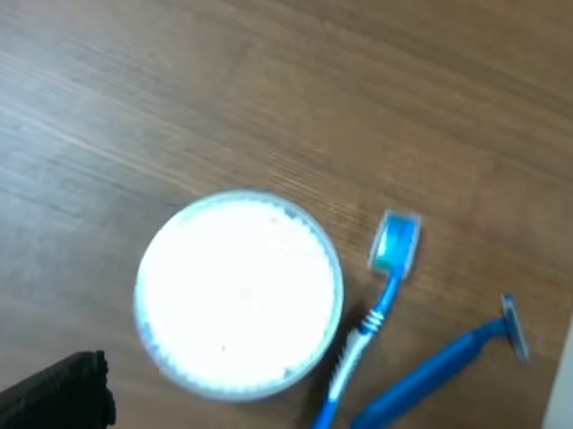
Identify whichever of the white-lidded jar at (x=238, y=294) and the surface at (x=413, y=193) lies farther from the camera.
the surface at (x=413, y=193)
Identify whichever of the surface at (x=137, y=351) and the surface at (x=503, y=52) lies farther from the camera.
the surface at (x=503, y=52)
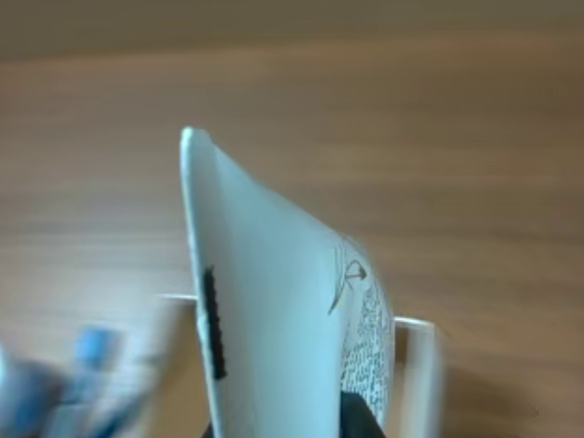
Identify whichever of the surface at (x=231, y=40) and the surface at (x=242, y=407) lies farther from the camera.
the surface at (x=231, y=40)
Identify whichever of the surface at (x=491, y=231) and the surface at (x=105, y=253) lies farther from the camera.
the surface at (x=105, y=253)
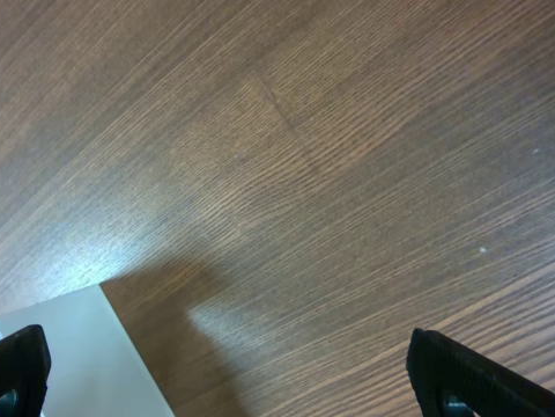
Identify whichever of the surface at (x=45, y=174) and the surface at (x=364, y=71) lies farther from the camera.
the surface at (x=45, y=174)
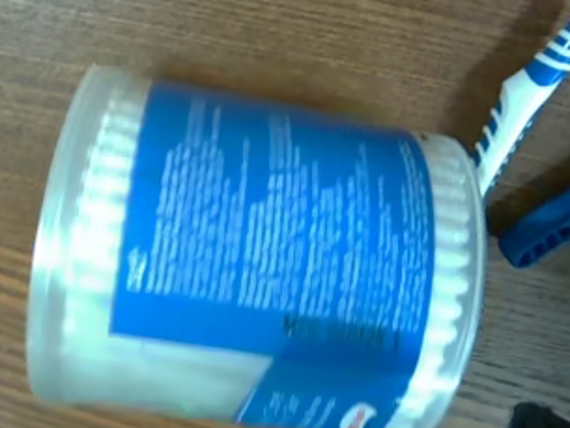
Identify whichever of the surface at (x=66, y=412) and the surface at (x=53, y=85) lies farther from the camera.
the surface at (x=66, y=412)
